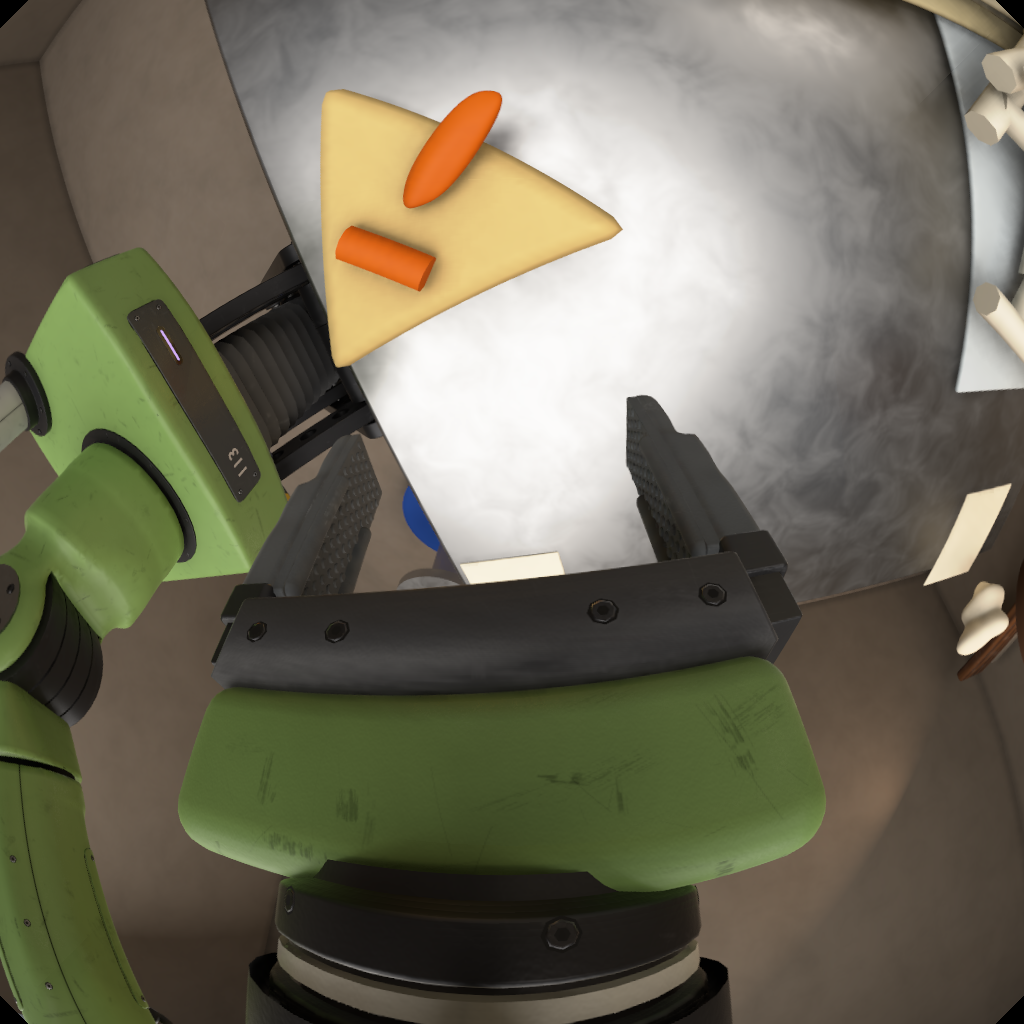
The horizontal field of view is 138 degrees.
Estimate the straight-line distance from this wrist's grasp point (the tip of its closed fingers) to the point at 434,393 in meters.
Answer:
0.264

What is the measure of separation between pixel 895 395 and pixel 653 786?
1.656 feet

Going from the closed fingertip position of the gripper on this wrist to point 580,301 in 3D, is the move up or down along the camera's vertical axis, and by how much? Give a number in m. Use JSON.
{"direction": "up", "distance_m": 0.150}

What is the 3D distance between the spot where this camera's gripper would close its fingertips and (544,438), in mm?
267

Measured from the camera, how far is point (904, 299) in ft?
0.808

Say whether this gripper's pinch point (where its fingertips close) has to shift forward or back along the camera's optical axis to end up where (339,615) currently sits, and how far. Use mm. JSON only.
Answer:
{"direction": "back", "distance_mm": 84}

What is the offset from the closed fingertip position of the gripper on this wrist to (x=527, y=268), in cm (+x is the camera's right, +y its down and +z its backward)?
(1.7, -14.9, -11.5)

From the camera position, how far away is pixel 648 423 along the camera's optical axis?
0.123 metres

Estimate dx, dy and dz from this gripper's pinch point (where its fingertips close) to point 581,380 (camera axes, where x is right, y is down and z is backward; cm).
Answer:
(6.9, -9.4, -21.5)

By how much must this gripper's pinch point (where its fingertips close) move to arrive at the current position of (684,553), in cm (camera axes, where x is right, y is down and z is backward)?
(4.8, 3.4, 5.5)

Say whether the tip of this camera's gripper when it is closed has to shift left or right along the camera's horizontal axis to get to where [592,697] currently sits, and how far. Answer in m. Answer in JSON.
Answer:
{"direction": "right", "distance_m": 0.016}

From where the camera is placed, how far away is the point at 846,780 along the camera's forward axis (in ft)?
3.400

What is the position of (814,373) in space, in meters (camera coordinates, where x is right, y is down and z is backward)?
(0.291, -0.133, -0.321)

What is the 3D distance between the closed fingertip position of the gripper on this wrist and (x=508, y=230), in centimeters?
18.7

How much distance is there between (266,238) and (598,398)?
116.8 cm

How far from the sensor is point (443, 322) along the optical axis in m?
0.342

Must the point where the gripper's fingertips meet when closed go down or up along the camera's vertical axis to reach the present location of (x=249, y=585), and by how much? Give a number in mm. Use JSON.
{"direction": "down", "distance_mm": 42}

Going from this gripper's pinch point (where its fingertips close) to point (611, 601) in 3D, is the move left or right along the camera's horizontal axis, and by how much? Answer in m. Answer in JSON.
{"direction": "right", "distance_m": 0.021}

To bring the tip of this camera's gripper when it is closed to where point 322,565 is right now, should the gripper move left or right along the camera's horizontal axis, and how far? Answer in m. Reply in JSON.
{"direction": "left", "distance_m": 0.047}

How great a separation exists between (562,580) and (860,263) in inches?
16.50
